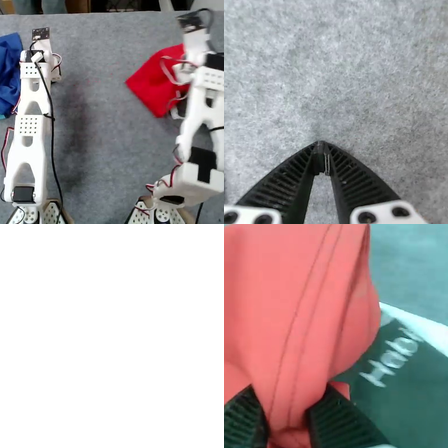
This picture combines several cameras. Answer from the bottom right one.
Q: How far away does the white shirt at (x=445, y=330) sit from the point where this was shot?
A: 26.0cm
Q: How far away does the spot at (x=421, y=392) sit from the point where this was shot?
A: 22.7cm
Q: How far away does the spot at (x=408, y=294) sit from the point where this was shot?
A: 26.8cm
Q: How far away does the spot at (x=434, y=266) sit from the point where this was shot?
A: 27.6cm
